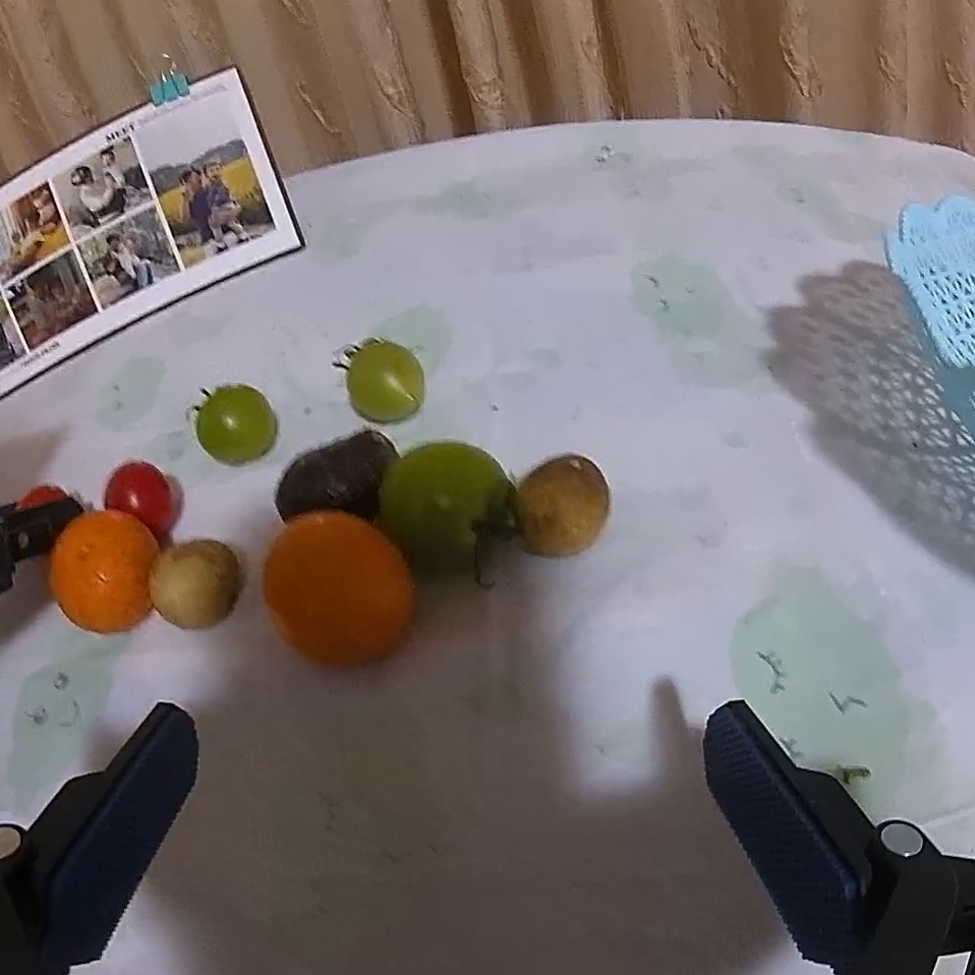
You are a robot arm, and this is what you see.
If you walked around to the far side and faced the camera, would the orange at 341,598 be on your right or left relative to the red tomato at 137,489?
left

Does moving the red tomato at 137,489 to the image centre require decreasing its x-coordinate?
no

Gust hitting the orange at 341,598 on its outward-facing side: would it move left or right in the photo?
right

